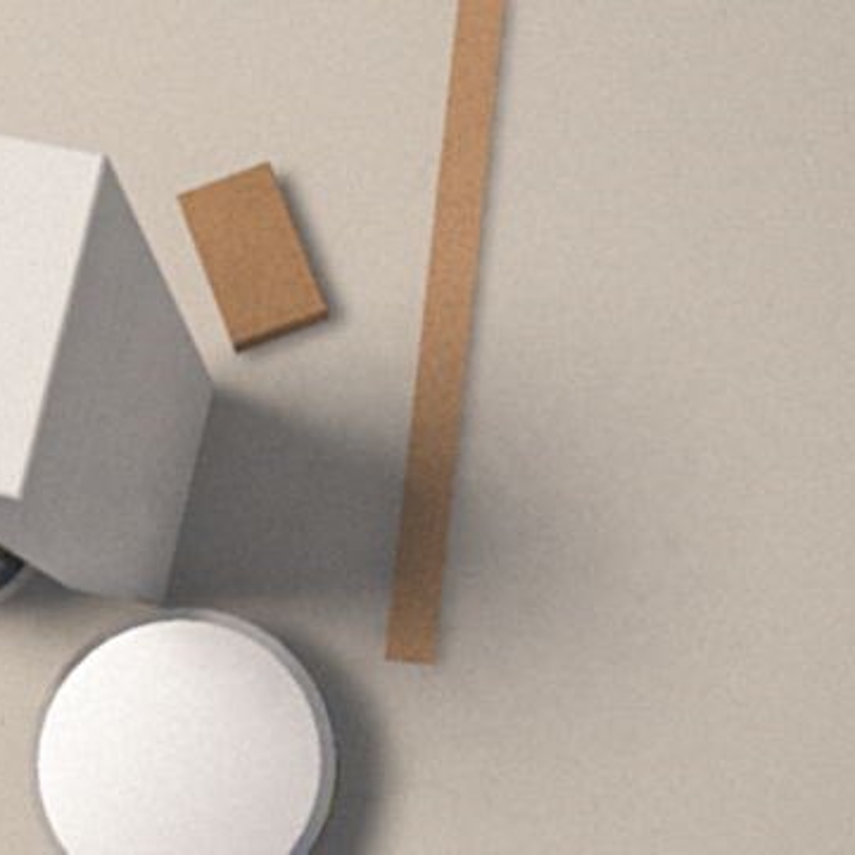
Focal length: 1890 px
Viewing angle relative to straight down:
11 deg
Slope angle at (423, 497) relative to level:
0 deg
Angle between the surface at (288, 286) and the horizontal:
0 deg
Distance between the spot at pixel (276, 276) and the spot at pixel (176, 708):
13 centimeters
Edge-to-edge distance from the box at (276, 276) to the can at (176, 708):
8 centimeters
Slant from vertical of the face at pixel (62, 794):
90 deg
